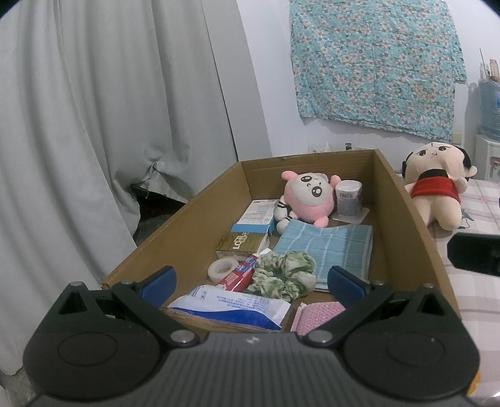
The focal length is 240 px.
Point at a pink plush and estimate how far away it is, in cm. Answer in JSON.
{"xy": [309, 197], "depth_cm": 40.9}
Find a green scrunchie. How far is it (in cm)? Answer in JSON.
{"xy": [297, 265], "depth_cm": 28.7}
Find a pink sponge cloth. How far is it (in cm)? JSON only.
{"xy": [309, 317], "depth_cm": 23.2}
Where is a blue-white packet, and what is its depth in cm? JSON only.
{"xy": [207, 301], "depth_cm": 24.9}
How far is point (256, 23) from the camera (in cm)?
115.5
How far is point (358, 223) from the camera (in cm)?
39.5
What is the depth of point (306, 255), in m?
0.30
